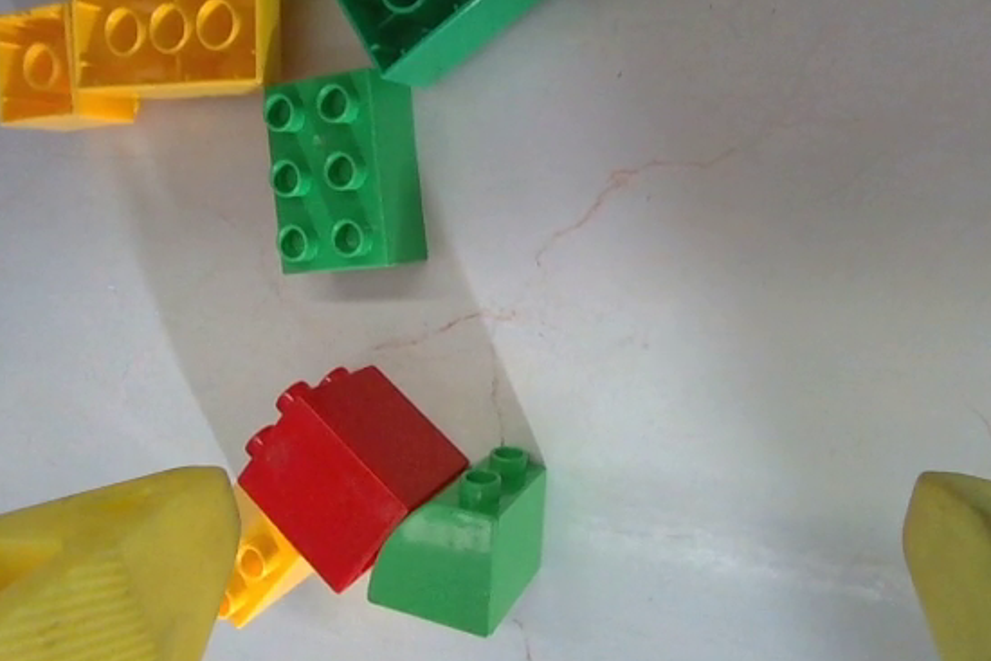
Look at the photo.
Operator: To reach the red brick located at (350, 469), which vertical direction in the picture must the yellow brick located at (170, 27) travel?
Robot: down
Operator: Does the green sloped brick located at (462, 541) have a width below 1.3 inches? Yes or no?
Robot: No.
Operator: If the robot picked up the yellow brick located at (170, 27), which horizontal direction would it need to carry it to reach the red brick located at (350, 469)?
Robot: right
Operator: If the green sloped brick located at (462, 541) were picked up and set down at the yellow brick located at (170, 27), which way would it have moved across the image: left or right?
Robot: left
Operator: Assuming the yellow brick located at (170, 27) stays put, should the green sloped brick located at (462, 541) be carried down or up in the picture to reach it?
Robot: up
